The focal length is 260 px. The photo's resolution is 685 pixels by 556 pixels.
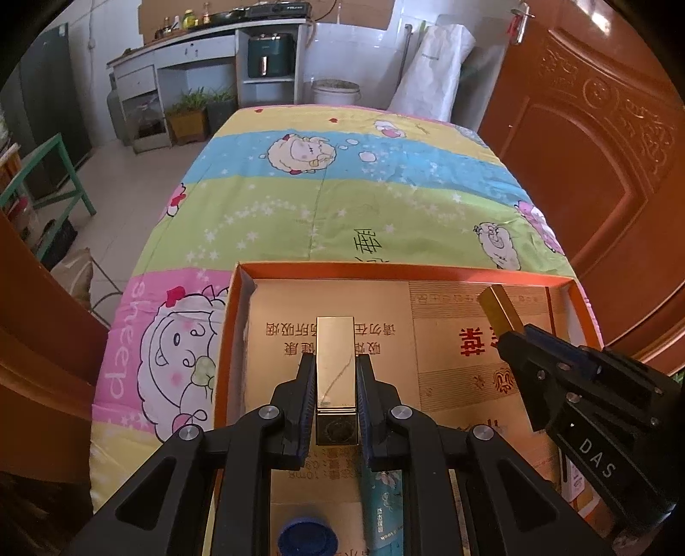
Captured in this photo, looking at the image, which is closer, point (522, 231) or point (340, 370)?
point (340, 370)

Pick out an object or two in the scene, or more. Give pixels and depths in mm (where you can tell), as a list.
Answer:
- teal tube [385,505]: 101 mm
- gold rectangular box [335,342]: 117 mm
- blue cap [306,539]
- shallow orange tray [403,270]: 167 mm

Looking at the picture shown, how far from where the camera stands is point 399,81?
1334 mm

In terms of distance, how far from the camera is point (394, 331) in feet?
0.526

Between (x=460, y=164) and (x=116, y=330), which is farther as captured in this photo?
(x=460, y=164)

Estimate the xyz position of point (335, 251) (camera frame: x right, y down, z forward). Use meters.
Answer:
(-0.002, -0.032, 0.206)

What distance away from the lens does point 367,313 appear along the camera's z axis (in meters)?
0.163

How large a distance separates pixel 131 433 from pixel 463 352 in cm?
22.8

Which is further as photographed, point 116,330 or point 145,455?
point 116,330

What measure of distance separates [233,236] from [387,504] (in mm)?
219

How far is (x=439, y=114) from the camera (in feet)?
3.241

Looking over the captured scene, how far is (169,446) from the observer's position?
56mm

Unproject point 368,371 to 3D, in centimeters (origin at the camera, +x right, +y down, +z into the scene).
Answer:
(1.3, 3.2, 10.5)

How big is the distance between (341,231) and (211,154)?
22.5 centimetres

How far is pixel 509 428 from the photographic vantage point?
0.448 ft

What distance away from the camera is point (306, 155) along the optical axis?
286 mm

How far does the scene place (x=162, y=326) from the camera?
0.156m

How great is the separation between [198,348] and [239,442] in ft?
0.357
